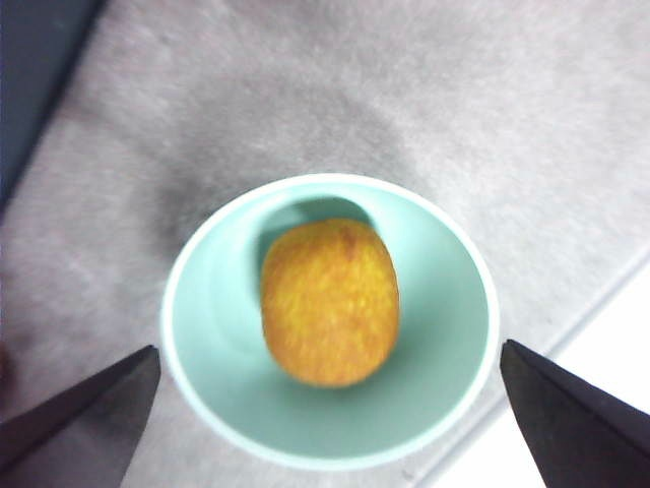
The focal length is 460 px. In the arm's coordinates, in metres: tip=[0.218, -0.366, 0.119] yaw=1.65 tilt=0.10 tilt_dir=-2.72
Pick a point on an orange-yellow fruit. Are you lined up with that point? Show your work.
Orange-yellow fruit: at (330, 301)
Going straight down, the gripper lands at: (340, 284)
Offset right in the image ≈ -0.004 m
Offset up in the image ≈ -0.007 m
Image right, in the arm's axes = (cos(yaw), sin(yaw)) = (cos(1.65), sin(1.65)) = (-0.079, 0.997)
Image up, in the arm's axes = (-sin(yaw), cos(yaw)) = (-0.997, -0.079)
Move = offset right × image right + offset up × image up = -0.004 × (-0.079, 0.997) + (-0.007) × (-0.997, -0.079) = (0.007, -0.003) m
New position = tip + move = (0.218, -0.366) + (0.007, -0.003) = (0.225, -0.369) m
Length of the move = √(0.007² + (-0.003)²) = 0.008 m
Lined up (within 0.02 m)? 0.008 < 0.02, so yes
